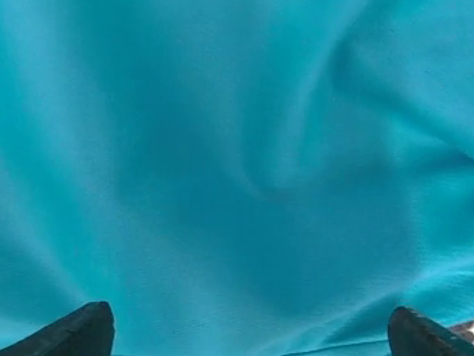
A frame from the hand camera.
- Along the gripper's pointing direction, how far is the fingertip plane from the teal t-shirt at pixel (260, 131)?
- ~6.3 cm
